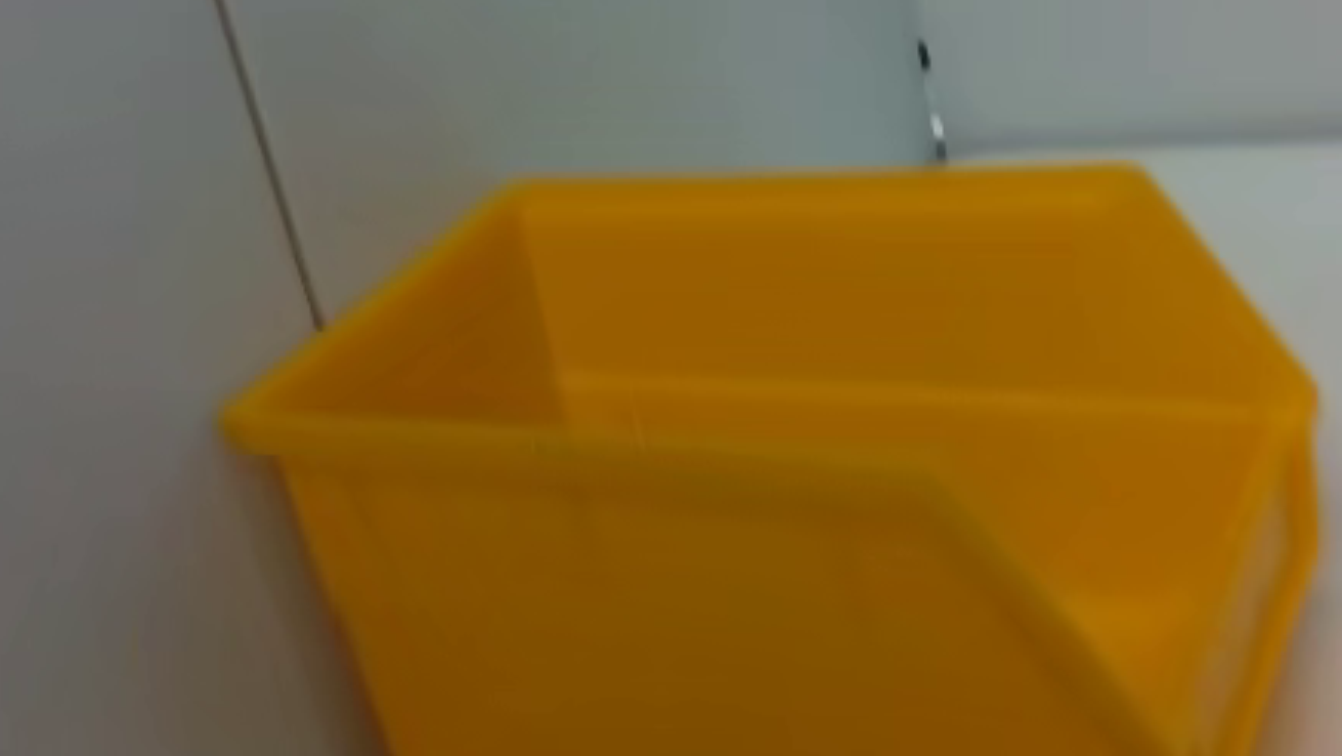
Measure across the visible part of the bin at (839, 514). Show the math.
True span ≈ 23.8 cm
Edge pixels: (311, 561), (1315, 538)
Span in the image = √((1315 - 311)² + (561 - 538)²) = 1004 px
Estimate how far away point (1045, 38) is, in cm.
78.3
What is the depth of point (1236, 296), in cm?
44.4
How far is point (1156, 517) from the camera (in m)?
0.466
